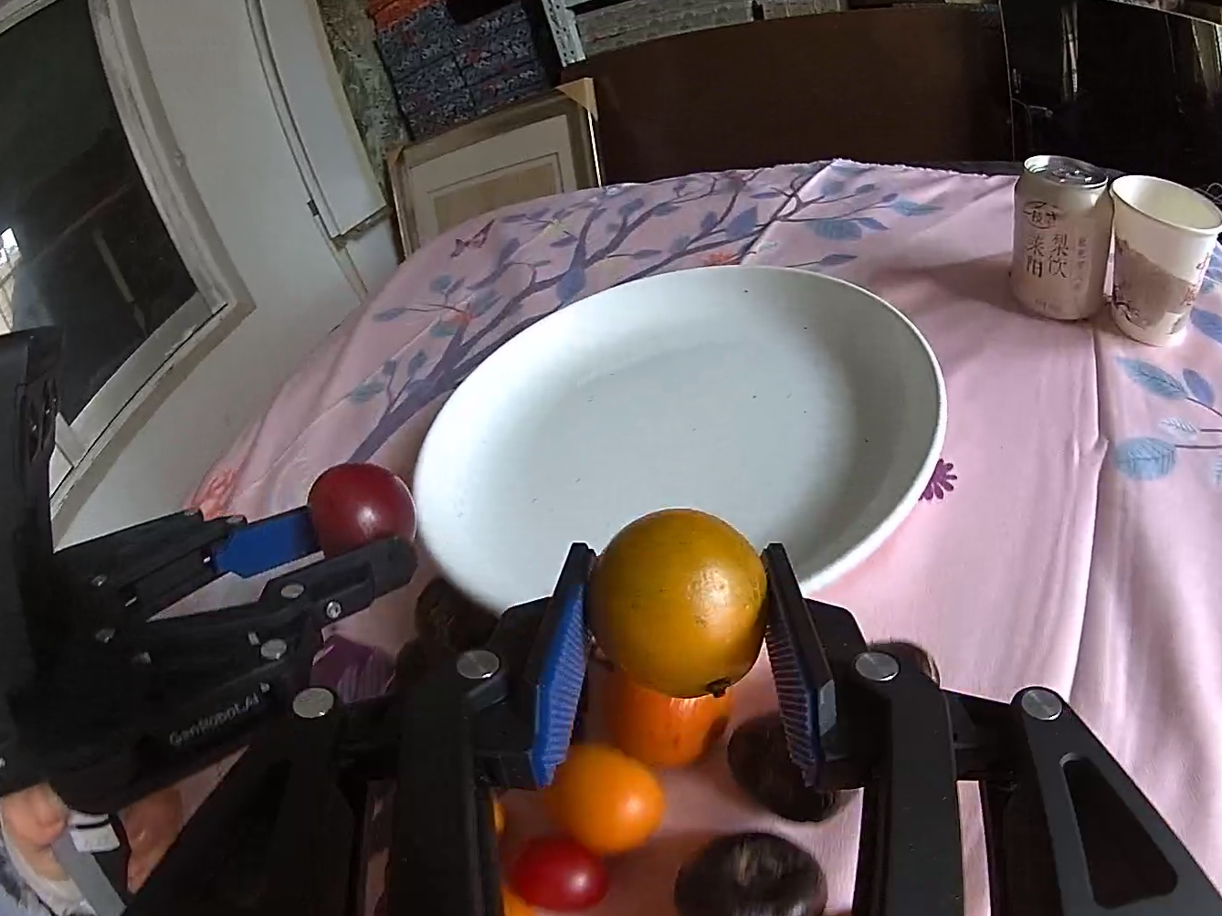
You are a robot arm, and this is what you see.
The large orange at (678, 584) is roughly 0.033m across.
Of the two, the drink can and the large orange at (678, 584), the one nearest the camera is the large orange.
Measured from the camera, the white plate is 0.283m away.
